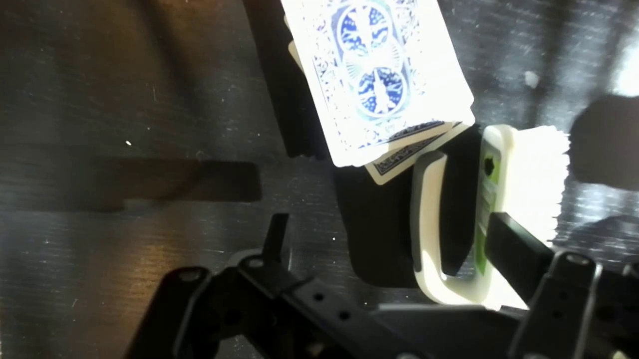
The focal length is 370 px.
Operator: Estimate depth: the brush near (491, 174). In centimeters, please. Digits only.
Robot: 19.6
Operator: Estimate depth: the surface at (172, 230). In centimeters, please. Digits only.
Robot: 20.2
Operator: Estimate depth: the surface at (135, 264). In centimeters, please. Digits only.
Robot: 20.4
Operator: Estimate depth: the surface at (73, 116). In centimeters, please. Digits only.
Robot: 17.9
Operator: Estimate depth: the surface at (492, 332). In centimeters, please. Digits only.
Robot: 8.7
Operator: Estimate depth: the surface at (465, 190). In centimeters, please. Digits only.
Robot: 21.7
